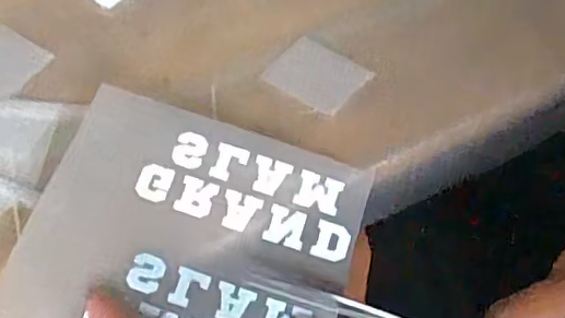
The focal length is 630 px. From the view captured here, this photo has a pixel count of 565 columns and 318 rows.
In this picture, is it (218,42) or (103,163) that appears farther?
(218,42)

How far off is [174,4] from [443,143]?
0.525 ft

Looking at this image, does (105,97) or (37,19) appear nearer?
(105,97)

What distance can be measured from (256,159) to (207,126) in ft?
0.08

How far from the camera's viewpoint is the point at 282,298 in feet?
0.82

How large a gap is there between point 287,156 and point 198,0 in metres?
0.12

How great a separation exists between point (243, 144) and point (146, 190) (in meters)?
0.04

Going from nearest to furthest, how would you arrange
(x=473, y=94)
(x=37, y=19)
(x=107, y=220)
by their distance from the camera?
(x=107, y=220) < (x=473, y=94) < (x=37, y=19)

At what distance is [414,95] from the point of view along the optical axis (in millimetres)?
293

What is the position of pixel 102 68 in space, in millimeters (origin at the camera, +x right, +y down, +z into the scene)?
(-89, -45, 312)

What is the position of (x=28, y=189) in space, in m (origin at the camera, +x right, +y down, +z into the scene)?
(-0.108, 0.013, 0.272)

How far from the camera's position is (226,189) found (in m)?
0.26

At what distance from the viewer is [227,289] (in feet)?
0.81

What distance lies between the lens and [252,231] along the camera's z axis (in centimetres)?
25.6

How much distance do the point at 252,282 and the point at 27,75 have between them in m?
0.16

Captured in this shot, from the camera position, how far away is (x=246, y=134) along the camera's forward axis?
0.27 meters

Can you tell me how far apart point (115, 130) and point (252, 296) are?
0.09 metres

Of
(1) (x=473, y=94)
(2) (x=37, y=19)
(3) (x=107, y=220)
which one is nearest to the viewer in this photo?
(3) (x=107, y=220)

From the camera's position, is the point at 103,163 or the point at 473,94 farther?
the point at 473,94

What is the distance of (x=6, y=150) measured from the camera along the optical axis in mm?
284

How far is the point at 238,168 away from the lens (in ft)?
0.86

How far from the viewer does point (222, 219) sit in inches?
10.10

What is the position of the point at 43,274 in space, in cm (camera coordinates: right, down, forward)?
(-8.8, 4.3, 23.6)
